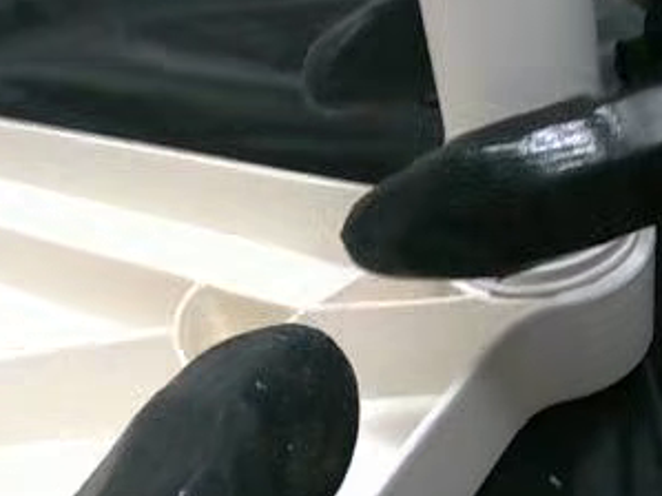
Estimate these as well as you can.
Input: Who's farther from the camera here, the surface at (585, 304) or the surface at (594, 160)?
Output: surface at (585, 304)
Input: Who's farther from the camera here, the surface at (240, 481) or the surface at (485, 47)?
Output: surface at (485, 47)
Input: Who's farther from the camera here, the surface at (605, 315) or the surface at (652, 45)?
Output: surface at (605, 315)
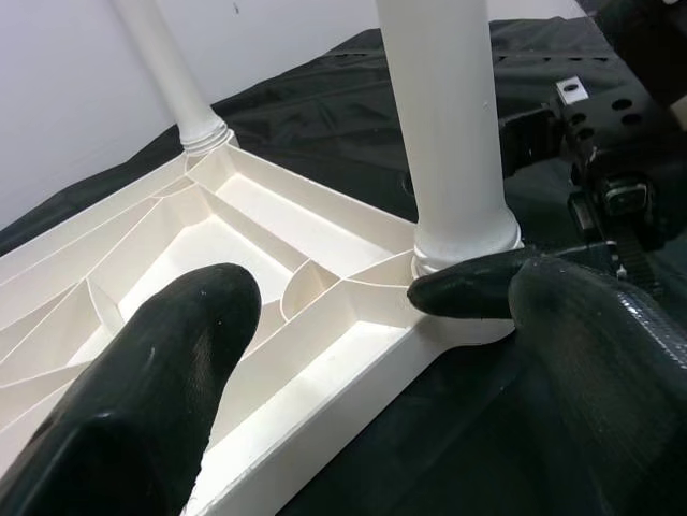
Input: Who's farther from the camera here, the surface at (229, 307) or the surface at (656, 157)?
Output: surface at (656, 157)
Input: Who's farther from the camera here, the surface at (264, 82) or the surface at (327, 225)?
Output: surface at (264, 82)
Input: Who's farther from the camera here, the surface at (313, 331) or the surface at (535, 346)?
Output: surface at (313, 331)
